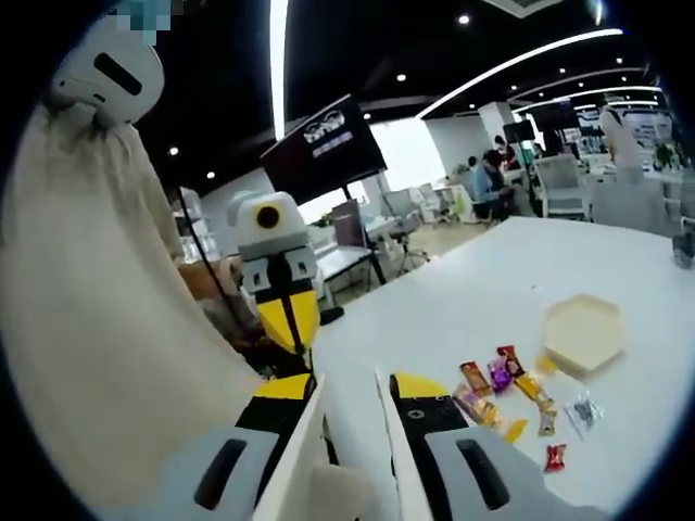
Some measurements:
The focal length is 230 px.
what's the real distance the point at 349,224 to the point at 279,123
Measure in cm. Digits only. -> 254.7
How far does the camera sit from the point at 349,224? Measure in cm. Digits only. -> 108.9
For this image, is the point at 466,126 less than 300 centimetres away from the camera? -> no
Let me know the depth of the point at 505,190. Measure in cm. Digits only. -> 190.5
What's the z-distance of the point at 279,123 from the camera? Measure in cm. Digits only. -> 260.6
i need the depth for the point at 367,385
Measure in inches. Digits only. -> 17.2
